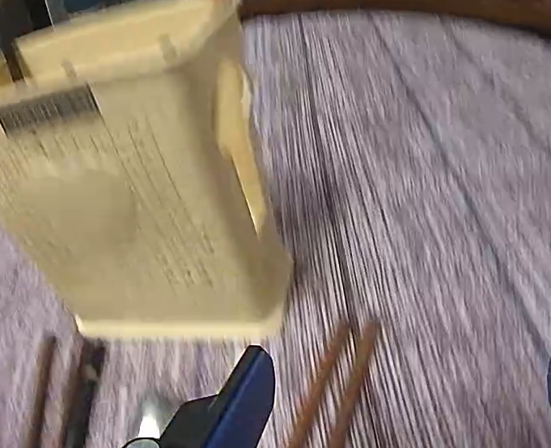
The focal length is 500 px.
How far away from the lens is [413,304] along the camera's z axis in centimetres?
24.7

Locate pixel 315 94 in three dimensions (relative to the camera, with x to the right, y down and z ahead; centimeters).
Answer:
(3.4, -11.7, 44.0)

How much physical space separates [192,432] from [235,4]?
0.545 feet

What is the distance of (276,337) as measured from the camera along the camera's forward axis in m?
0.25

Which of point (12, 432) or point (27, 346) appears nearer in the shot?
point (12, 432)

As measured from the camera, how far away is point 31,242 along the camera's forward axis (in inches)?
9.30

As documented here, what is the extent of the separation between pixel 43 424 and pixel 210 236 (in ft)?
0.51

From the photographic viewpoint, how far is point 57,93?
167mm

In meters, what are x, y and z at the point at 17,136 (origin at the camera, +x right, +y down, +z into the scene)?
(-0.110, -0.035, 0.185)

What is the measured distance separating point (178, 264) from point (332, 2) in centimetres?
58.8

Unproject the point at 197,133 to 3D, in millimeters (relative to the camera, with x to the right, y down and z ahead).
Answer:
(-28, -32, 174)

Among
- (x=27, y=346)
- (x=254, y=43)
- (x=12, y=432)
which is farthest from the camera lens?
(x=254, y=43)

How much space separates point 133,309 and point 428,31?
431 millimetres

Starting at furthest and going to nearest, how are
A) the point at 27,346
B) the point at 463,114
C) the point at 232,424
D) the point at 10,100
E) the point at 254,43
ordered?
the point at 254,43 > the point at 463,114 > the point at 27,346 > the point at 10,100 > the point at 232,424

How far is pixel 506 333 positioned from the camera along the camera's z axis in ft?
0.71

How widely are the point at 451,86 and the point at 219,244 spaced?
0.29 metres

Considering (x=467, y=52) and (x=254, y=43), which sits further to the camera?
(x=254, y=43)

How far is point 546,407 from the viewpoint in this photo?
184 millimetres

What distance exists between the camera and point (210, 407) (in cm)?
9.4

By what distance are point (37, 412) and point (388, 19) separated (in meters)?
0.54

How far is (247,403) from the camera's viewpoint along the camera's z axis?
101 millimetres

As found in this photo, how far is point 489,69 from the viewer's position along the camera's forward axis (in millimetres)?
415
